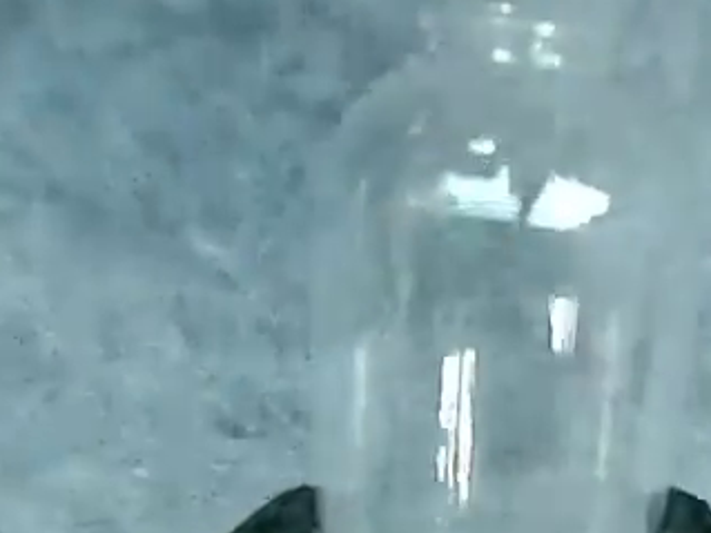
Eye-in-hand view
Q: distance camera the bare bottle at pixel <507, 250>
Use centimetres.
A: The camera is 13.0 cm from the bare bottle at pixel <507, 250>.
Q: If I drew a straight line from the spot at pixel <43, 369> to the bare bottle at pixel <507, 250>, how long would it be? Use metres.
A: ~0.073 m
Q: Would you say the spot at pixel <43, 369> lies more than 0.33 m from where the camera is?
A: No
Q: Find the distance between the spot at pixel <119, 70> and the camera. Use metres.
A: 0.142 m from the camera.
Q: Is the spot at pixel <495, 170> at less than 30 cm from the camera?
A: Yes
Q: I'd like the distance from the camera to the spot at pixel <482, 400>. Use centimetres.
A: About 13.6 cm.
